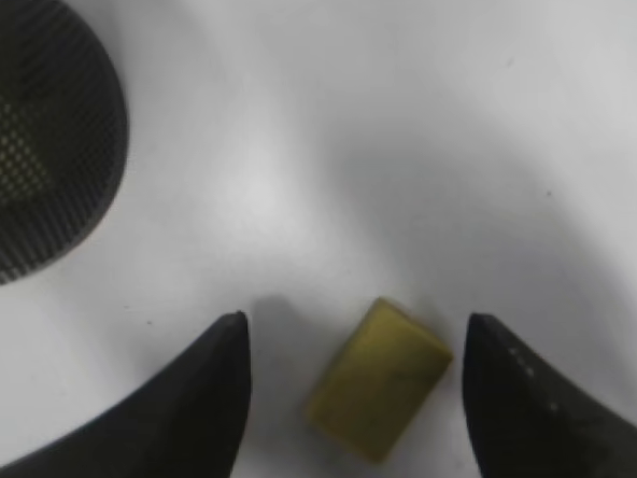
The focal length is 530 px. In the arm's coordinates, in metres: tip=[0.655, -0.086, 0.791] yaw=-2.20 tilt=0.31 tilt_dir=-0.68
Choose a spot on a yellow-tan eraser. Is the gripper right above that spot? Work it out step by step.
Yellow-tan eraser: at (379, 380)
Where the gripper would land: (355, 350)
Error right in the picture ≈ 0.006 m
Error up in the picture ≈ -0.008 m
Picture right, in the arm's axes = (cos(yaw), sin(yaw)) = (cos(-2.20), sin(-2.20)) = (-0.589, -0.808)
Picture up, in the arm's axes = (-sin(yaw), cos(yaw)) = (0.808, -0.589)
Move = error right * picture right + error up * picture up = 0.006 * (-0.589, -0.808) + (-0.008) * (0.808, -0.589) = (-0.010, 0.000) m
Goal = tip + move = (0.655, -0.086) + (-0.010, 0.000) = (0.645, -0.086) m
Length of the move = sqrt((-0.010)^2 + 0.000^2) = 0.010 m
Lined up (within 0.02 m)? 0.010 < 0.02, so yes
